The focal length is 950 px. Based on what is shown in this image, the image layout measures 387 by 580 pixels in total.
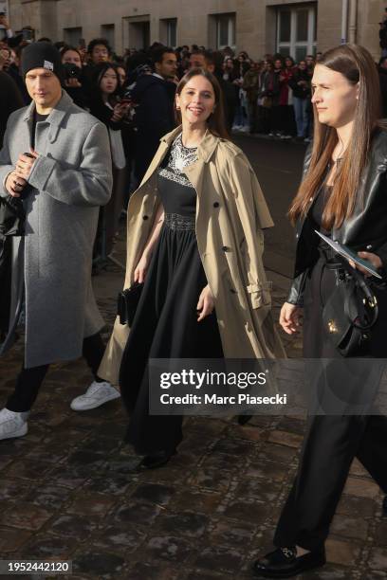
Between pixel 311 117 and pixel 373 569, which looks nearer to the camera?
pixel 373 569

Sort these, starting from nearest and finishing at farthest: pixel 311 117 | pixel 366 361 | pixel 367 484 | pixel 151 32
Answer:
1. pixel 366 361
2. pixel 367 484
3. pixel 311 117
4. pixel 151 32

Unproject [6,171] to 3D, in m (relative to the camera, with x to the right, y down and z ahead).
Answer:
(-0.95, -0.60, 4.80)

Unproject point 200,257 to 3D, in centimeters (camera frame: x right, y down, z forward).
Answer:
(3, -15, 443)

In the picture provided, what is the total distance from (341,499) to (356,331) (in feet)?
3.89

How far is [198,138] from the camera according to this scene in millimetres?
4488

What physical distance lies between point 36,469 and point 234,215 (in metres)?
1.50

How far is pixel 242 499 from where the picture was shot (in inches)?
161

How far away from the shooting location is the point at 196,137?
449 cm

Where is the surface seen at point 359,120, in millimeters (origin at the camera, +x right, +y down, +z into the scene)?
(570, -580, 3246)

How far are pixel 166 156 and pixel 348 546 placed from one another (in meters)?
2.02

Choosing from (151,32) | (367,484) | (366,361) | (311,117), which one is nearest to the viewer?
(366,361)

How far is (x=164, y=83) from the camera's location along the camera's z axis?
8.76 meters

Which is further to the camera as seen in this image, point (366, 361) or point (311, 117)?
point (311, 117)

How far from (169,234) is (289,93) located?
1784cm

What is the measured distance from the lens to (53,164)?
178 inches

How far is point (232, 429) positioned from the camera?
4.86 metres

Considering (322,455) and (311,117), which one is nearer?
(322,455)

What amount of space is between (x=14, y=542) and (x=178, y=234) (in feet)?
5.31

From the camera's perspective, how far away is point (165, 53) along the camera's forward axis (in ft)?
29.9

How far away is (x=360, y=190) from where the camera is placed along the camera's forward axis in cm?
326

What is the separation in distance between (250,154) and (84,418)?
1361 centimetres

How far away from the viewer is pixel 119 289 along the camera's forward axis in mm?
7633
